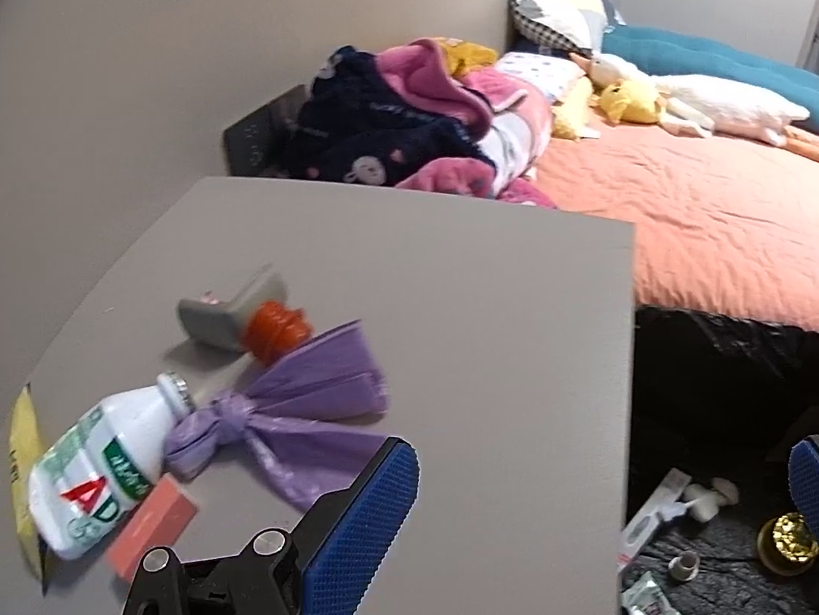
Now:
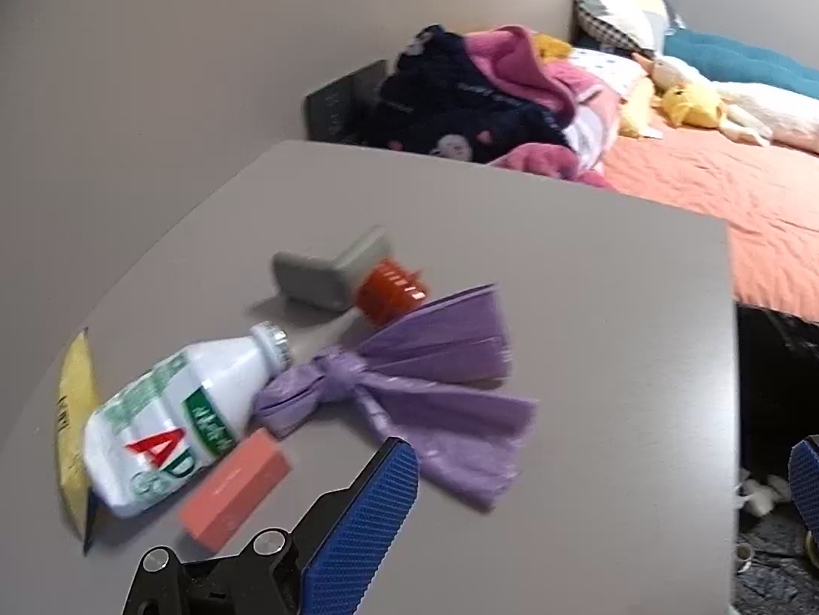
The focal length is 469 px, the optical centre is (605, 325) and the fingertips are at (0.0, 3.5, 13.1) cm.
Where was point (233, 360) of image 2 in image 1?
[142, 410]
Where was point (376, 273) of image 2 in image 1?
[259, 314]
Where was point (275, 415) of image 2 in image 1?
[181, 459]
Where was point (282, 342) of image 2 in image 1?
[184, 389]
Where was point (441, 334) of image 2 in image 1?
[318, 373]
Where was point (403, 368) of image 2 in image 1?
[287, 408]
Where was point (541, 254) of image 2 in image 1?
[433, 277]
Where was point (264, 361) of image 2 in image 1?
[169, 408]
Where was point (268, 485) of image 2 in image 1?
[178, 526]
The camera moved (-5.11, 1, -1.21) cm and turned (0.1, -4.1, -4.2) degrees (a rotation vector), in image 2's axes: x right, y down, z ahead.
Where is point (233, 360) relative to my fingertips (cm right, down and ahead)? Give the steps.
Same point in image 1: (142, 410)
Lens distortion: too large to triangulate
Estimated depth ≈ 18.4 cm
Right of the camera ≈ -19.1 cm
Down from the camera ≈ 1.8 cm
From the fingertips = (right, down, depth) - fingertips = (-19.1, 1.8, 18.4) - (0.0, 3.5, 13.1) = (-19.1, -1.7, 5.3) cm
Between the fingers? no
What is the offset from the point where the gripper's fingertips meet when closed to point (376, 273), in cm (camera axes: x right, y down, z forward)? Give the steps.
Same point in image 1: (259, 314)
Lens distortion: too large to triangulate
Estimated depth ≈ 23.4 cm
Right of the camera ≈ -12.5 cm
Down from the camera ≈ -2.8 cm
From the fingertips = (right, down, depth) - fingertips = (-12.5, -2.8, 23.4) - (0.0, 3.5, 13.1) = (-12.5, -6.3, 10.3) cm
Between the fingers? no
